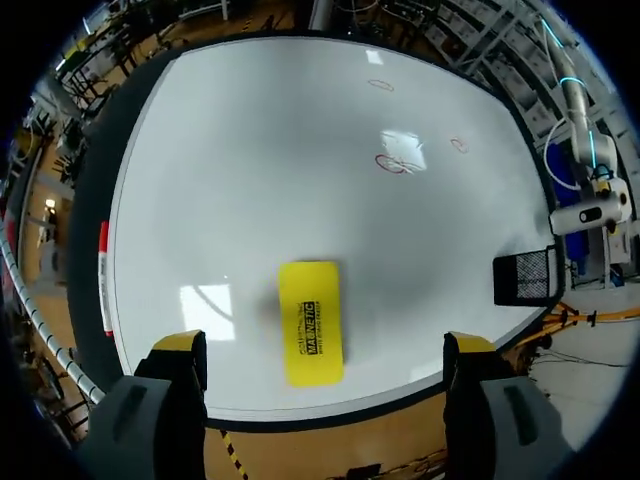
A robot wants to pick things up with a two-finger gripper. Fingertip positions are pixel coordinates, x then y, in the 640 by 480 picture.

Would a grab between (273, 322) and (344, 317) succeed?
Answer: Yes

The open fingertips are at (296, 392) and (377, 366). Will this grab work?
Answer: No

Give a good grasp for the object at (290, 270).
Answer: [[271, 325], [347, 321]]

